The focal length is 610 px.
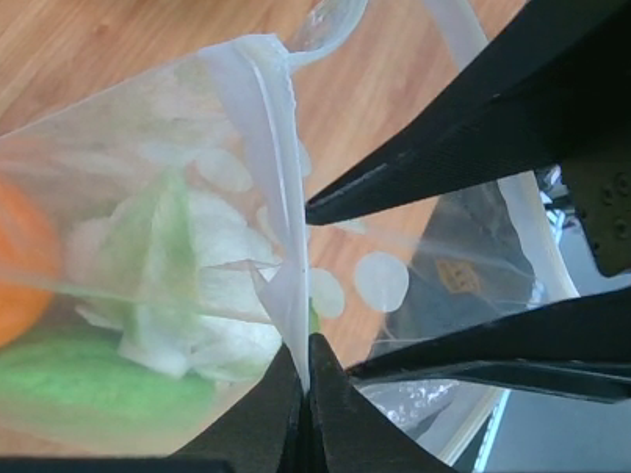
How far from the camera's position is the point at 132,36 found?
0.36m

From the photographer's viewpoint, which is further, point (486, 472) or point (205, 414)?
point (205, 414)

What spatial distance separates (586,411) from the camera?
543 mm

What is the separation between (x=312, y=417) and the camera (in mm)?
93

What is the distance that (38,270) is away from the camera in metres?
0.27

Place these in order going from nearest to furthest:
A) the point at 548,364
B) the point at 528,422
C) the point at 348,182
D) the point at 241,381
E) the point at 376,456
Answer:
the point at 376,456, the point at 548,364, the point at 348,182, the point at 241,381, the point at 528,422

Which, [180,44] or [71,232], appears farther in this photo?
[180,44]

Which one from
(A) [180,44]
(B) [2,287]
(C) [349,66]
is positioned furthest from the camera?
(C) [349,66]

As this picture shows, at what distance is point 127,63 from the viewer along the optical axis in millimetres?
362

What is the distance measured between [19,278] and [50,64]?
5.39 inches

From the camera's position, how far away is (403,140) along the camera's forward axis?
0.506 ft

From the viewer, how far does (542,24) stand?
0.13m

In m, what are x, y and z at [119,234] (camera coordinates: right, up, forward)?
(-0.086, 0.001, 0.268)

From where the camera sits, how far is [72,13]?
1.142 ft

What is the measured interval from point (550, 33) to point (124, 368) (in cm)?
22.6

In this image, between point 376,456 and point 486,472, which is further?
point 376,456

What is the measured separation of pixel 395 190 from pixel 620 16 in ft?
0.22

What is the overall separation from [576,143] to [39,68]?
0.28 m

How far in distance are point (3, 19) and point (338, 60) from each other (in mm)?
219

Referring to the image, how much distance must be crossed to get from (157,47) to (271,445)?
0.34 m

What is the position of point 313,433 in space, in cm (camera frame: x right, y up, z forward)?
(0.0, -2.8, 8.5)

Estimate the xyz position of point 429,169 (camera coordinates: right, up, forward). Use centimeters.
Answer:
(3.0, 1.7, 16.1)

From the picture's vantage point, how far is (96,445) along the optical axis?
0.30 meters
